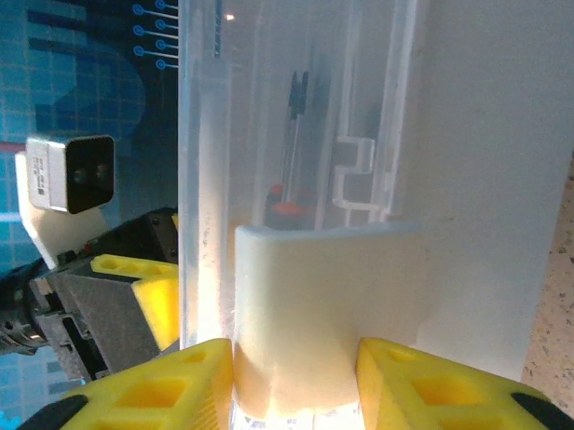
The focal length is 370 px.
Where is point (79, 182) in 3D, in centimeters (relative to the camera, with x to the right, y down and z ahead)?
(-11.2, -1.7, 19.8)

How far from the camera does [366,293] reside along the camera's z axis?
4.39 inches

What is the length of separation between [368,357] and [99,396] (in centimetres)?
5.4

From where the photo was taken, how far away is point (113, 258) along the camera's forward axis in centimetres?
17.7

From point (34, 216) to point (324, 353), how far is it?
0.593ft

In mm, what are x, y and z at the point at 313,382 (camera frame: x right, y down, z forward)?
(8, 49, 105)

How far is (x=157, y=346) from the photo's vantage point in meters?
0.160

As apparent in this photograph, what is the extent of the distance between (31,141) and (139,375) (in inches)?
6.66

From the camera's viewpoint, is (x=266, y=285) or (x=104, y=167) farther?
(x=104, y=167)

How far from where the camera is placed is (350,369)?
111 mm

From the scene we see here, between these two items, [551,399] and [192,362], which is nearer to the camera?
[192,362]

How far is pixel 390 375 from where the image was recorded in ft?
0.226

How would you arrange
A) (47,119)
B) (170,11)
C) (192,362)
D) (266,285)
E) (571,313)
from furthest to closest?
(170,11), (47,119), (571,313), (266,285), (192,362)

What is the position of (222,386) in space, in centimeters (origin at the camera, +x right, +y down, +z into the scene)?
(-1.4, 3.7, 7.8)

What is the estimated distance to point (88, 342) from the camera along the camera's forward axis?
0.180m

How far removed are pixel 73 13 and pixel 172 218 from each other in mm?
598

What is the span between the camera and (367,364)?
0.267 ft

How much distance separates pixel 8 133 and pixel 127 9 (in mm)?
303

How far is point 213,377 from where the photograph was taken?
7.2cm

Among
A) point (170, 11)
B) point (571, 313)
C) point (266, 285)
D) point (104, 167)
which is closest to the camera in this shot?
point (266, 285)

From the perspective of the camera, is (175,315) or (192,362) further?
(175,315)

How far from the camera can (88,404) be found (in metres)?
0.060

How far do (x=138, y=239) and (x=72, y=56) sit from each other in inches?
22.59
